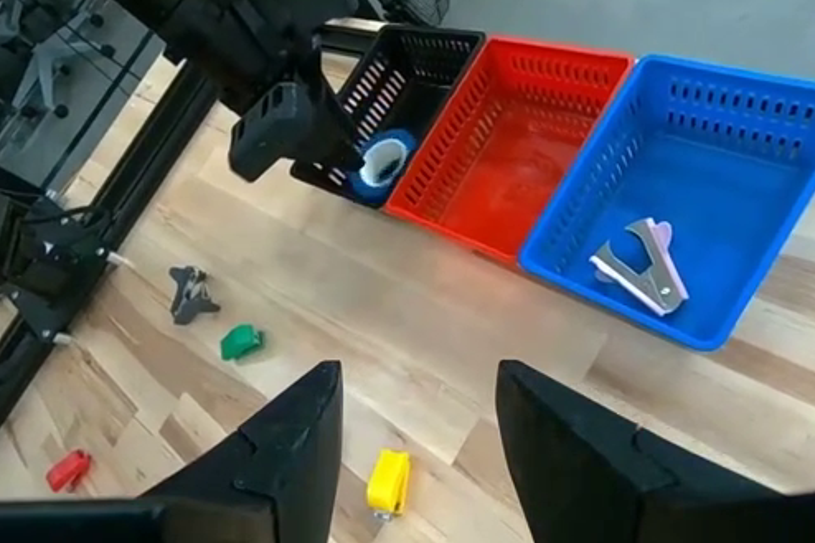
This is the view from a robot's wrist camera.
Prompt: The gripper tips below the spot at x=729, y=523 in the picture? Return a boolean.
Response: False

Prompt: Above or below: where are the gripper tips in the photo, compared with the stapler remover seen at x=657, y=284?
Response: Below

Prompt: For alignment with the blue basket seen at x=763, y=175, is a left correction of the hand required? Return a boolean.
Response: False

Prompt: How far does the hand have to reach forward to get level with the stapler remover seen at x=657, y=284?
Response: 20.1cm

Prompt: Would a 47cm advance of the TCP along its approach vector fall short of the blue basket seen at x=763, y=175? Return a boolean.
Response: False

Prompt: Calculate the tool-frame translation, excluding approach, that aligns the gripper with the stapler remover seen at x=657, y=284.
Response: Right: 15.5cm / down: 5.3cm

